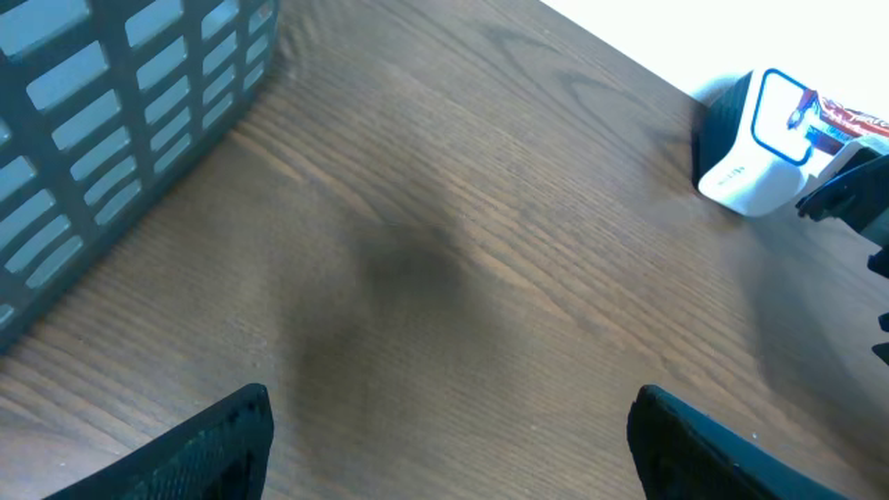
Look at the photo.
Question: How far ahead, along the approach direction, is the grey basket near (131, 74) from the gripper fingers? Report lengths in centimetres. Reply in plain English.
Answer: The forward distance from the fingertips along the tool axis to the grey basket is 10.1 centimetres.

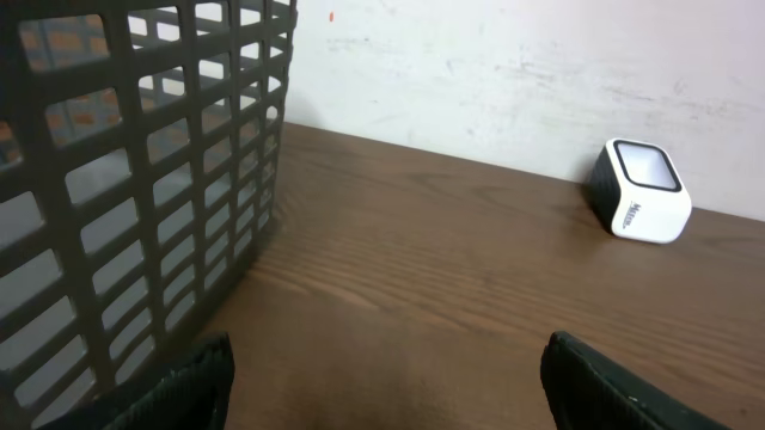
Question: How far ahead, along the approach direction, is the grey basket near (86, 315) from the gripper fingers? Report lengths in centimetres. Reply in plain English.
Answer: The forward distance from the fingertips along the tool axis to the grey basket is 4.9 centimetres.

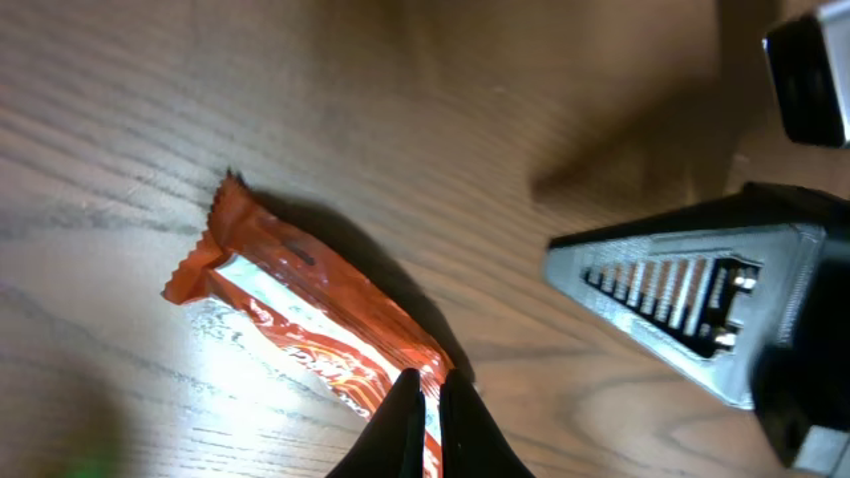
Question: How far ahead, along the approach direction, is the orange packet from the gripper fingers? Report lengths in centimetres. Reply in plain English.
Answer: The forward distance from the fingertips along the tool axis to the orange packet is 6.1 centimetres.

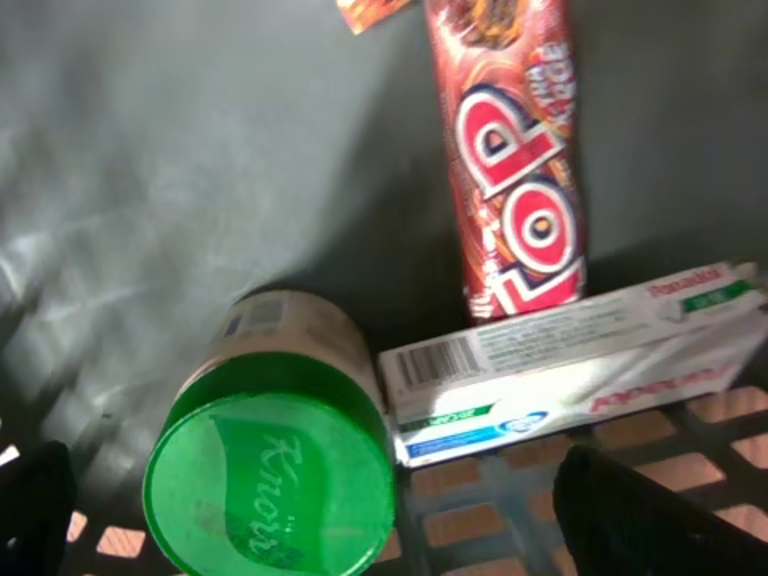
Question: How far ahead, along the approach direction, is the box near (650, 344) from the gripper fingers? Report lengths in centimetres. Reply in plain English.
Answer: The forward distance from the fingertips along the tool axis to the box is 7.2 centimetres.

